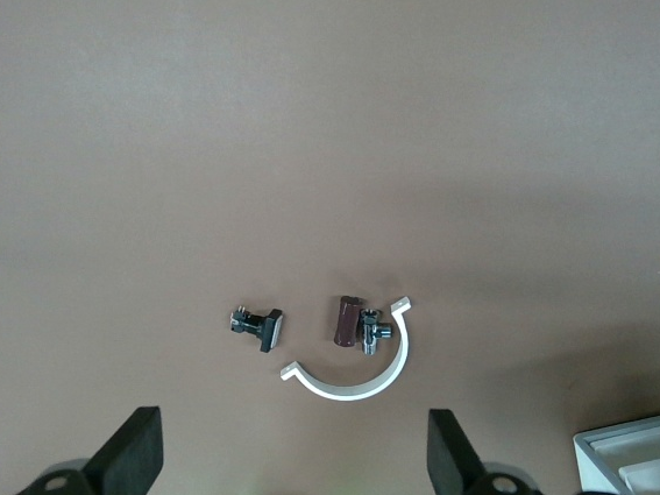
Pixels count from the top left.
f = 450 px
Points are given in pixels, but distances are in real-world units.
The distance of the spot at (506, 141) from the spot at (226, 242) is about 0.366m.
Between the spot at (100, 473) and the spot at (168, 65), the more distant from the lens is the spot at (168, 65).
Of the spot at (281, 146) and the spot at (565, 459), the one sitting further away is the spot at (565, 459).
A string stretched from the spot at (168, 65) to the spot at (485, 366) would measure 0.557m.
